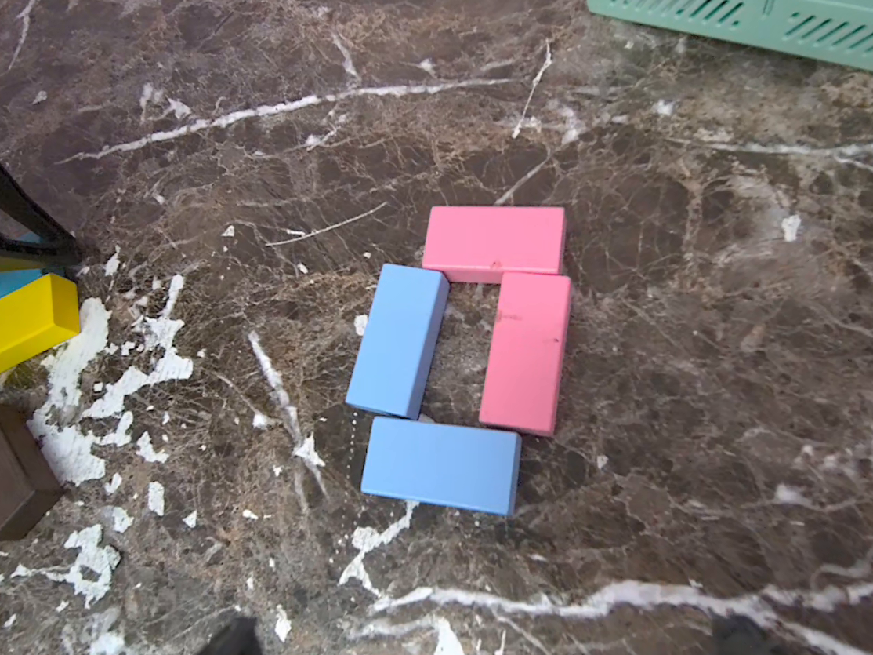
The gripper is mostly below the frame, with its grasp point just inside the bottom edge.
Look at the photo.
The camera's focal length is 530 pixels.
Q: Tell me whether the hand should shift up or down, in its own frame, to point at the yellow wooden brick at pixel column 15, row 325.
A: down
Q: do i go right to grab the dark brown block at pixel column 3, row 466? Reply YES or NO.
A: NO
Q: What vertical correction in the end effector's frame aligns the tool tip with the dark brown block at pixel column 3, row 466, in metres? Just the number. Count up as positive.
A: -0.070
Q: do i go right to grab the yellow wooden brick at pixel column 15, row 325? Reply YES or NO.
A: NO
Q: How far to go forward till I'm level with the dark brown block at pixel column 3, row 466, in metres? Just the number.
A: 0.135
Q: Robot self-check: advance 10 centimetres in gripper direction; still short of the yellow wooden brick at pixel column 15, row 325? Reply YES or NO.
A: YES
